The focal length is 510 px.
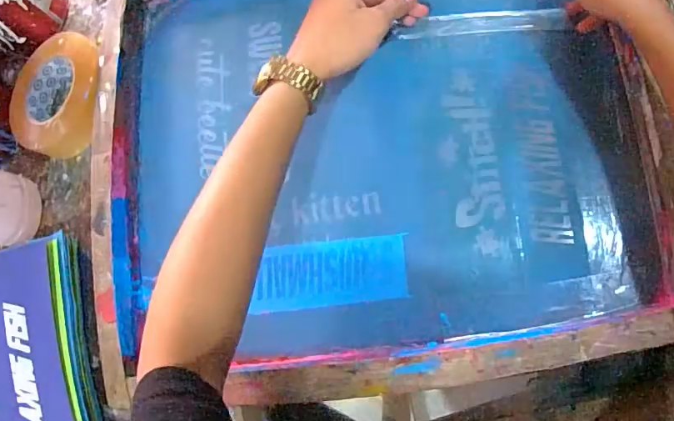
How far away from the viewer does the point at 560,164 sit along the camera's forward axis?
423 mm

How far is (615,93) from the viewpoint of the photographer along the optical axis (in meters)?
0.419

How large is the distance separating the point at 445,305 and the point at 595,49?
0.283 metres

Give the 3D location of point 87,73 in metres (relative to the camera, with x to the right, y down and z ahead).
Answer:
(-0.275, -0.143, 0.493)

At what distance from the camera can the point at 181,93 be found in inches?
20.23

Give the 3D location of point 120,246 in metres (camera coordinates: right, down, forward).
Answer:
(-0.213, 0.035, 0.468)

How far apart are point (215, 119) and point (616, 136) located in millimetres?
388

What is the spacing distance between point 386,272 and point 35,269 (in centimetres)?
37.3

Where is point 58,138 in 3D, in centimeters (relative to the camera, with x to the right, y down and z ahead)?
(-30.3, -7.3, 48.8)

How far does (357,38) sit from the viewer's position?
38.6 cm

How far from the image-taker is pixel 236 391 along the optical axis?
1.355ft

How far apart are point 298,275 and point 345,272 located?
4.3 centimetres

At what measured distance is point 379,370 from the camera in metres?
0.394

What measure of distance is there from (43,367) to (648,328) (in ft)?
1.914

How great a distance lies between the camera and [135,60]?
20.76 inches

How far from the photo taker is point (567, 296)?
408mm

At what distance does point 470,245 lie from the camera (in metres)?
0.432
